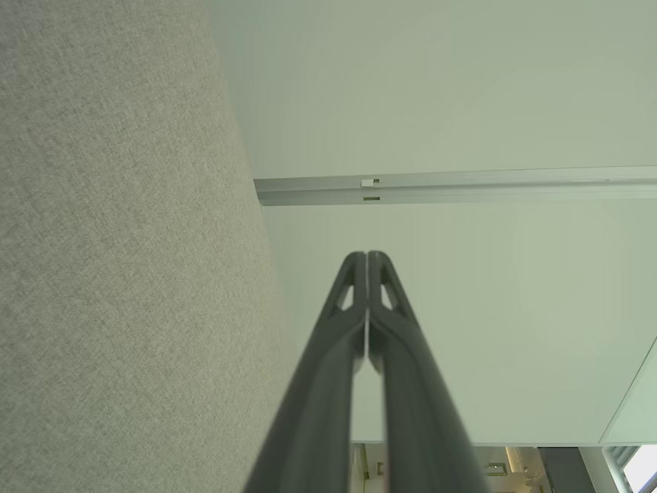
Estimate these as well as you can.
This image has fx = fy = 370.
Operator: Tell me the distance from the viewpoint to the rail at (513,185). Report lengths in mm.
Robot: Roughly 628mm from the viewpoint.
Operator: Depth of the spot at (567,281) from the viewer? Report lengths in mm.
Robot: It's roughly 721mm from the lens.
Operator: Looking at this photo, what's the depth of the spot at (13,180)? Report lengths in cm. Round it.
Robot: About 15cm from the camera.
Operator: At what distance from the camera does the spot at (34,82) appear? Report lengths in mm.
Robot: Approximately 158mm.
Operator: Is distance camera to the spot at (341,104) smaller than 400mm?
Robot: No
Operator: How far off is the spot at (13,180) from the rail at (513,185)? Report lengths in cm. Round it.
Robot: Best guess: 66cm.
